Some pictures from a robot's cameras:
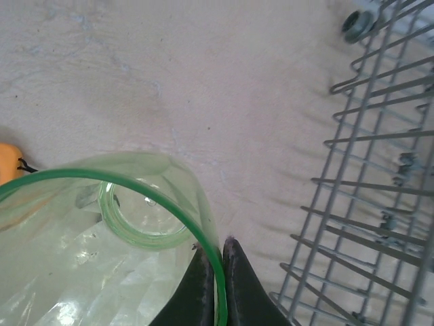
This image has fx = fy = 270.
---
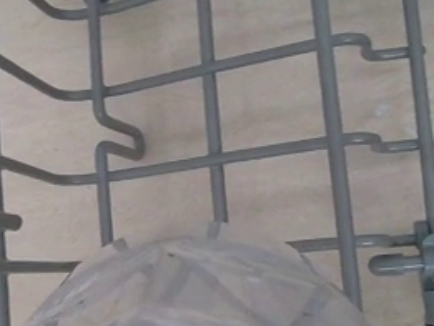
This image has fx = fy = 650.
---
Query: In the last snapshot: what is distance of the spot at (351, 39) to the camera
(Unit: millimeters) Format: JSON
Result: {"answer_mm": 247}
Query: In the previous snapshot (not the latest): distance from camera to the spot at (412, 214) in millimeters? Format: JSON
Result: {"answer_mm": 339}
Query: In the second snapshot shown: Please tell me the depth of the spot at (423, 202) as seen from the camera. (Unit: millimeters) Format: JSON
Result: {"answer_mm": 234}
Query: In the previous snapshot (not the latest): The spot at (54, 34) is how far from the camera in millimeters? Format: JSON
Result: {"answer_mm": 234}
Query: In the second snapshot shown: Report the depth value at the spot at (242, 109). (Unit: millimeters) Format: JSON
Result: {"answer_mm": 251}
